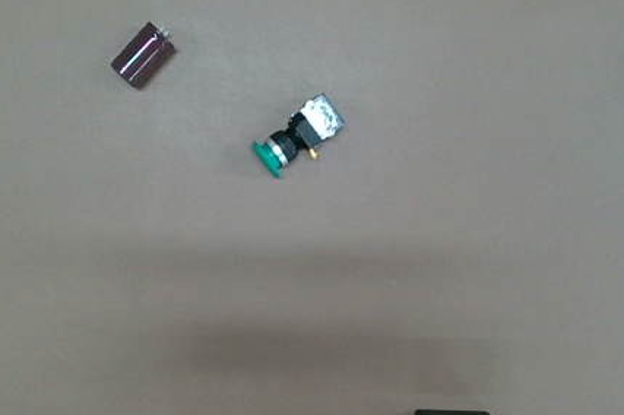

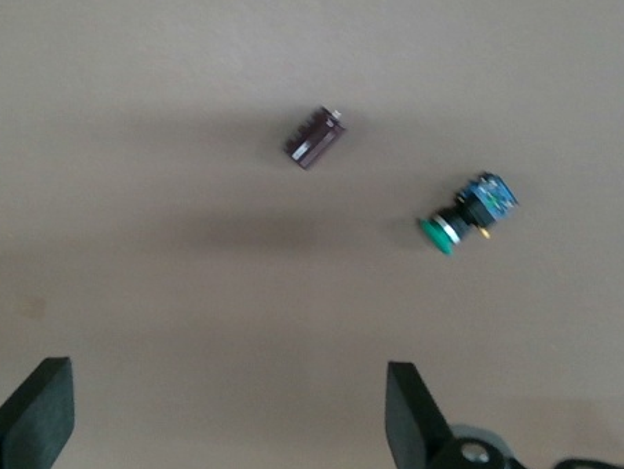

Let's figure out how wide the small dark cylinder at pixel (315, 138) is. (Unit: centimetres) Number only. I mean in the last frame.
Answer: 3.1
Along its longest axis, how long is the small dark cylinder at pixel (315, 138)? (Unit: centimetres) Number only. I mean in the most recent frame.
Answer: 5.7
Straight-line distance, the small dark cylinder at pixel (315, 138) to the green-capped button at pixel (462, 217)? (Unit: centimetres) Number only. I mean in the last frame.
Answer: 14.8
